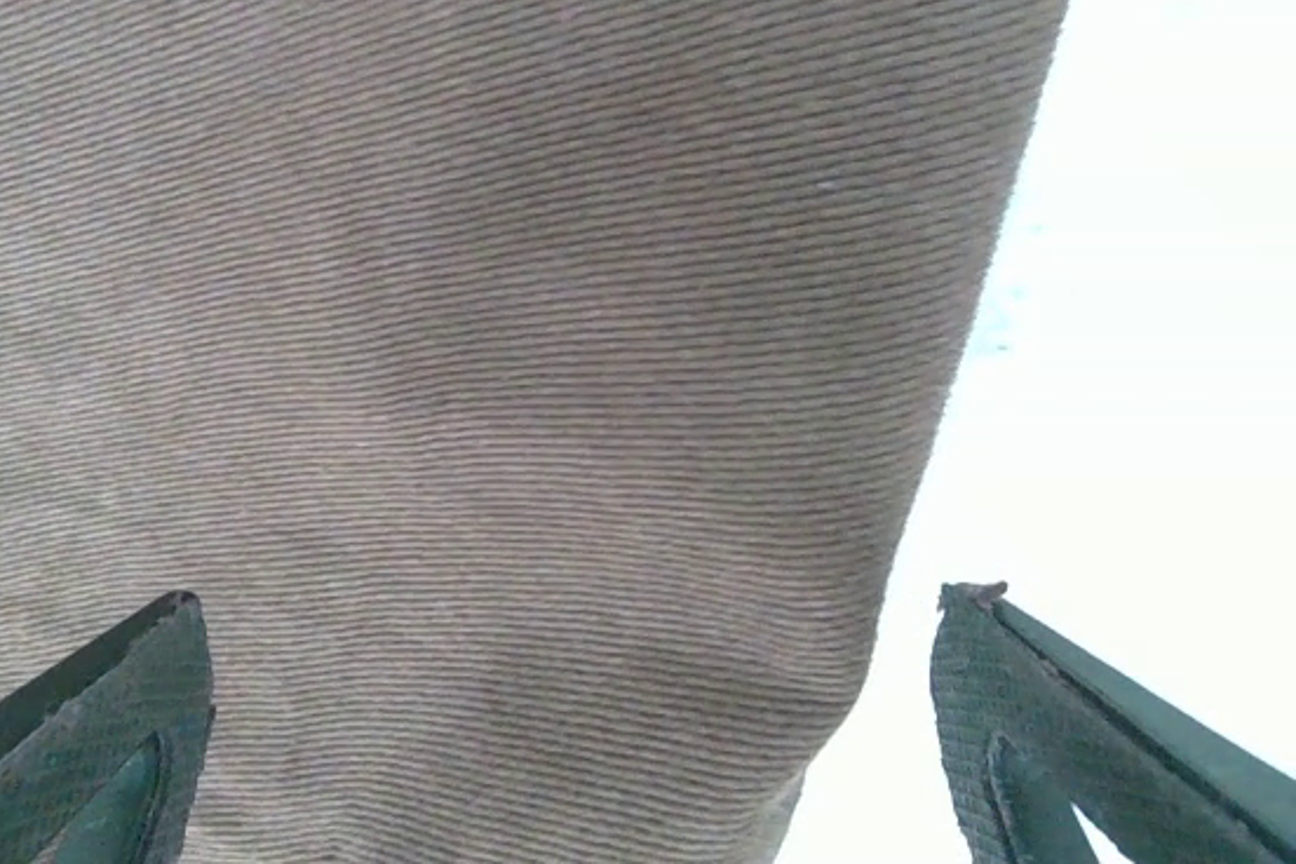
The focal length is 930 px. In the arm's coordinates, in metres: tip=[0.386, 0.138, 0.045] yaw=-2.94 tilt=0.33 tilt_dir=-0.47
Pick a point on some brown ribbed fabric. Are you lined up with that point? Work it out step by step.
Brown ribbed fabric: at (400, 196)
Going straight down, the gripper lands at: (625, 516)
Offset right in the image ≈ -0.032 m
Offset up in the image ≈ 0.040 m
Image right, in the arm's axes = (cos(yaw), sin(yaw)) = (cos(-2.94), sin(-2.94)) = (-0.980, -0.200)
Image up, in the arm's axes = (-sin(yaw), cos(yaw)) = (0.200, -0.980)
Move = offset right * image right + offset up * image up = -0.032 * (-0.980, -0.200) + 0.040 * (0.200, -0.980) = (0.039, -0.033) m
New position = tip + move = (0.386, 0.138) + (0.039, -0.033) = (0.425, 0.105) m
Length of the move = sqrt(0.039^2 + (-0.033)^2) = 0.051 m
Lined up (within 0.02 m)? 0.051 >= 0.02, so no
